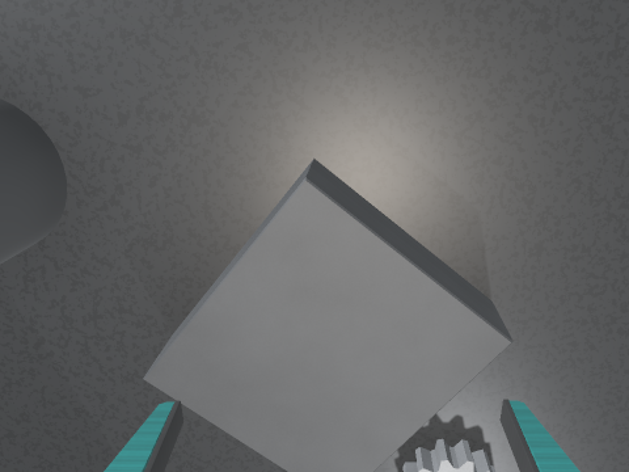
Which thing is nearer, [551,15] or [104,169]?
[551,15]

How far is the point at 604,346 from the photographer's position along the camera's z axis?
0.261 m

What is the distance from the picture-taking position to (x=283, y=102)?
0.769ft

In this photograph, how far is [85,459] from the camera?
12.33 inches

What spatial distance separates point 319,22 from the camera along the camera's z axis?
222 mm

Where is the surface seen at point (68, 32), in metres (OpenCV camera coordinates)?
(-0.106, -0.088, 0.233)

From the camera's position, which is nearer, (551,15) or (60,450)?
(551,15)

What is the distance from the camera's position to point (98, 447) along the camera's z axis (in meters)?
0.310

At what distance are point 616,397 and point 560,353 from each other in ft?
0.145

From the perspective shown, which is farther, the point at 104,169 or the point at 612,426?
the point at 612,426

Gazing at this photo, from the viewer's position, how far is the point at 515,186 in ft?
0.779

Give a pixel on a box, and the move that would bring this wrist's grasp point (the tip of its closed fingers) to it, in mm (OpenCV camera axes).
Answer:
(329, 334), offset (-1, -5, 83)

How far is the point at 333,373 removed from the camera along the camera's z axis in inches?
9.15

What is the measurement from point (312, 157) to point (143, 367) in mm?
149

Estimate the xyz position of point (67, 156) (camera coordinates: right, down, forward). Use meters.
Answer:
(-0.115, -0.037, 0.252)

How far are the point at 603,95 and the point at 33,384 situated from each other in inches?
12.86

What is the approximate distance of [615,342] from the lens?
0.260 metres

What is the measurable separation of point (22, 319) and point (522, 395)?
0.270 meters
